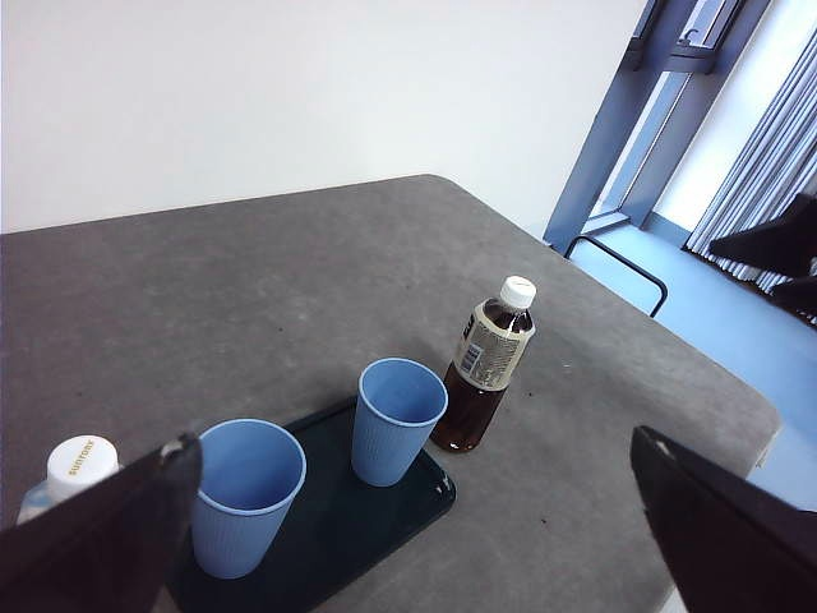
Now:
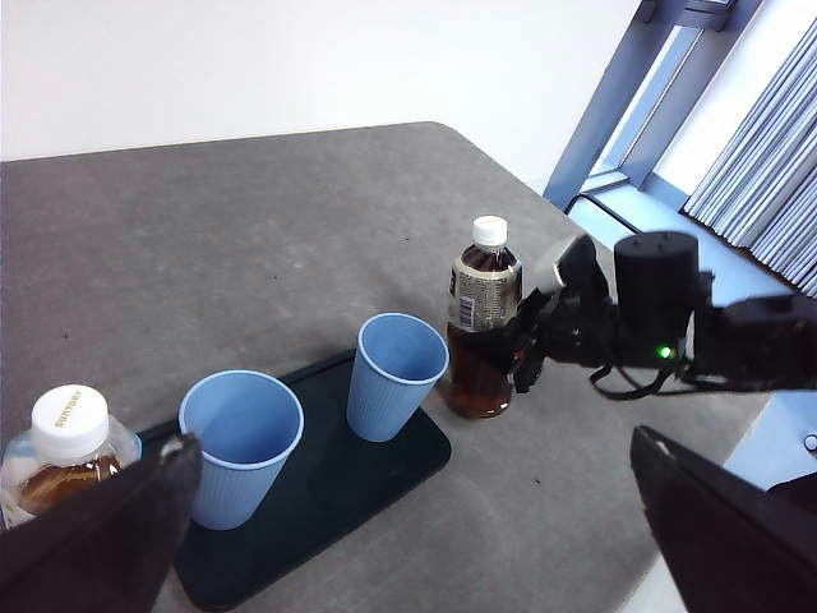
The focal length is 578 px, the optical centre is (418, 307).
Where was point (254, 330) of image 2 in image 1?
[260, 380]
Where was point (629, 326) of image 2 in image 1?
moved
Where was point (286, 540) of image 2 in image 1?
[293, 588]
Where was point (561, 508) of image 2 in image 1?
[568, 548]
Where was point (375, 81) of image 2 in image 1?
[373, 139]
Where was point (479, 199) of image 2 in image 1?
[478, 246]
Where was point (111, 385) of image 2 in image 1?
[122, 438]
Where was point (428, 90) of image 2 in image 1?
[424, 144]
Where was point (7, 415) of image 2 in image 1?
[24, 470]
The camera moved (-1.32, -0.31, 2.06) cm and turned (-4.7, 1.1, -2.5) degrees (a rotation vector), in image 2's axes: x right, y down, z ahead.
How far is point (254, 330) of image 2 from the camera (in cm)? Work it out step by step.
In image 1: (260, 380)
Lens distortion: small
Without the rotation = (260, 380) rotated by (4.7, -1.1, 2.5) degrees = (247, 325)
Parallax in x = 247 - 254 = -7 px, too small to triangulate
Estimated depth ~ 62.6 cm
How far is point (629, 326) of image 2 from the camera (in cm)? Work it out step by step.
In image 1: it moved, so can't triangulate
Estimated depth ~ 47.1 cm
